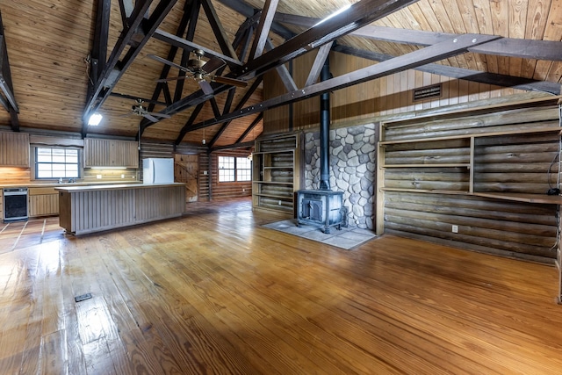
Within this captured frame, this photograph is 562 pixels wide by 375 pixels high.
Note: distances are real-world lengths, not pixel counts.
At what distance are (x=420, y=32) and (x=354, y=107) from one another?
2.42m

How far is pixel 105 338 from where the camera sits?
189cm

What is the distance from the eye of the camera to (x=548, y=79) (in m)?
3.25

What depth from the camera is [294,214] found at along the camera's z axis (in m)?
6.66

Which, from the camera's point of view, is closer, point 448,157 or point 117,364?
point 117,364

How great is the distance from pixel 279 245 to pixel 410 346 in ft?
8.82

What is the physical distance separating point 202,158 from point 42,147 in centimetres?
534

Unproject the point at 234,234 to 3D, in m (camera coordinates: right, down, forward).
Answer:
(-0.99, 1.00, 5.08)

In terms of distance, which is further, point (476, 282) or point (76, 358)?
point (476, 282)

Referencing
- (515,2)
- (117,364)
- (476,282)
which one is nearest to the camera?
(117,364)

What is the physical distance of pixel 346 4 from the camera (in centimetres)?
333

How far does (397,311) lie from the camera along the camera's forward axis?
2.28 meters

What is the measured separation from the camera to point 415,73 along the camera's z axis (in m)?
4.48

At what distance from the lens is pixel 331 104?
19.1 feet

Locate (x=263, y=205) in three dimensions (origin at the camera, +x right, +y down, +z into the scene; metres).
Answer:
(-0.57, 0.61, 7.83)

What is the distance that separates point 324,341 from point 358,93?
16.4ft

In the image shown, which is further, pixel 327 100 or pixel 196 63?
pixel 327 100

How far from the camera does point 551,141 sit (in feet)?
10.9

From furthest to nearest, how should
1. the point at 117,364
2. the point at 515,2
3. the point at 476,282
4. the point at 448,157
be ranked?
the point at 448,157
the point at 476,282
the point at 515,2
the point at 117,364

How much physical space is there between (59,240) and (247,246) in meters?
3.75

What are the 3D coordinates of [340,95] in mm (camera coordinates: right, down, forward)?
(1422, -2212, 5660)

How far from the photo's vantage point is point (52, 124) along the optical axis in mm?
7230

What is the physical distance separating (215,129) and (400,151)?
303 inches
